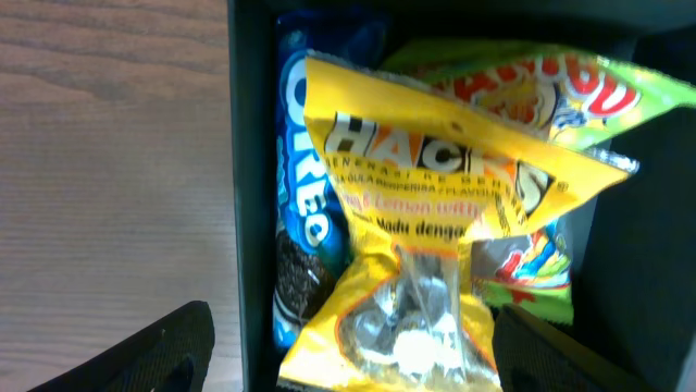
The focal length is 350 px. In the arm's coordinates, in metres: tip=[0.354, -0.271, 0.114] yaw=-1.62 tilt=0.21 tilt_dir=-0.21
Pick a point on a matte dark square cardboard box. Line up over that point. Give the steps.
Matte dark square cardboard box: pixel (634, 265)
Going straight down, the gripper lands at: (343, 233)
Error right in the image: about 0.149 m
Error up in the image: about -0.021 m
Image right, in the arm's axes = (cos(yaw), sin(yaw)) = (cos(-1.62), sin(-1.62)) = (-0.049, -0.999)
Image up, in the arm's axes = (-sin(yaw), cos(yaw)) = (0.999, -0.049)
Move = error right * image right + error up * image up = 0.149 * (-0.049, -0.999) + (-0.021) * (0.999, -0.049) = (-0.028, -0.148) m
Target = tip + move = (0.354, -0.271) + (-0.028, -0.148) = (0.326, -0.419) m
Length of the move = sqrt((-0.028)^2 + (-0.148)^2) = 0.151 m
Lined up already (within 0.02 m)? 0.151 >= 0.02, so no
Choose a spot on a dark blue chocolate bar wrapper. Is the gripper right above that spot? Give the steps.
Dark blue chocolate bar wrapper: pixel (342, 32)
Going straight down, the gripper lands at: (343, 233)
Error right in the image: about 0.000 m
Error up in the image: about 0.088 m
Image right, in the arm's axes = (cos(yaw), sin(yaw)) = (cos(-1.62), sin(-1.62)) = (-0.049, -0.999)
Image up, in the arm's axes = (-sin(yaw), cos(yaw)) = (0.999, -0.049)
Move = error right * image right + error up * image up = 0.000 * (-0.049, -0.999) + 0.088 * (0.999, -0.049) = (0.088, -0.004) m
Target = tip + move = (0.354, -0.271) + (0.088, -0.004) = (0.442, -0.275) m
Length of the move = sqrt(0.088^2 + (-0.004)^2) = 0.088 m
Lined up (within 0.02 m)? 0.088 >= 0.02, so no
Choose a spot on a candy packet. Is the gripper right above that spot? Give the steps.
Candy packet: pixel (576, 96)
Going straight down, the gripper lands at: (343, 233)
Error right in the image: about 0.094 m
Error up in the image: about 0.062 m
Image right, in the arm's axes = (cos(yaw), sin(yaw)) = (cos(-1.62), sin(-1.62)) = (-0.049, -0.999)
Image up, in the arm's axes = (-sin(yaw), cos(yaw)) = (0.999, -0.049)
Move = error right * image right + error up * image up = 0.094 * (-0.049, -0.999) + 0.062 * (0.999, -0.049) = (0.057, -0.097) m
Target = tip + move = (0.354, -0.271) + (0.057, -0.097) = (0.411, -0.368) m
Length of the move = sqrt(0.057^2 + (-0.097)^2) = 0.113 m
Lined up (within 0.02 m)? 0.113 >= 0.02, so no
